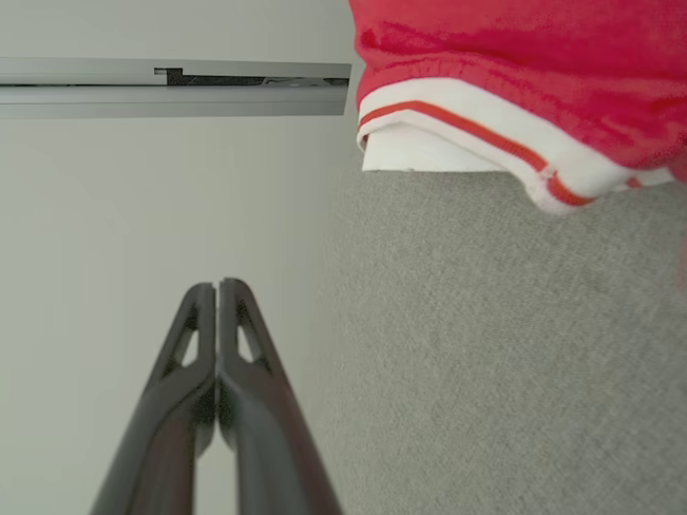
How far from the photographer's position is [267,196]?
1.816 feet

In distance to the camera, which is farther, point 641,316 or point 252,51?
point 252,51

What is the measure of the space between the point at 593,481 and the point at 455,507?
0.099 m

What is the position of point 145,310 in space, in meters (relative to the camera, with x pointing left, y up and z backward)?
(0.234, -0.067, -0.592)

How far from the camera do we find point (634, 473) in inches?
7.18

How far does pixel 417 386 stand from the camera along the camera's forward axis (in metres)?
0.313

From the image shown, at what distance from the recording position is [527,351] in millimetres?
226

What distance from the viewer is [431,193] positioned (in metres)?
0.298

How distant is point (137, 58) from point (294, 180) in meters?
0.205

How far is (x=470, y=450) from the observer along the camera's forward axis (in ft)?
0.868

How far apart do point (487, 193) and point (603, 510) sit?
12.4 cm

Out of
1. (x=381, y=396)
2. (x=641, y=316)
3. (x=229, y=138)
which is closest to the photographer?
(x=641, y=316)

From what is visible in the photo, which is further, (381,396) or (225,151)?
(225,151)

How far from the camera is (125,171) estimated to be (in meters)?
0.497

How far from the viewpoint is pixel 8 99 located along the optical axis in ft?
1.374

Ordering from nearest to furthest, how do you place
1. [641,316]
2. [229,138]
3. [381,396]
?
[641,316]
[381,396]
[229,138]

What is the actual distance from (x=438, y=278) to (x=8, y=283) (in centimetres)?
48.3

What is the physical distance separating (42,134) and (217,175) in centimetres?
18.3

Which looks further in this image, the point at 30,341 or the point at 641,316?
the point at 30,341

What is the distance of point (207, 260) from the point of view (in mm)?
574

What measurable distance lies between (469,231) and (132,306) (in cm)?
44.8

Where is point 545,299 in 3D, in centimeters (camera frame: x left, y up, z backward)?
(-7.3, -1.5, -21.7)

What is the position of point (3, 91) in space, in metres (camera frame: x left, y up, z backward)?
(0.316, 0.156, -0.418)
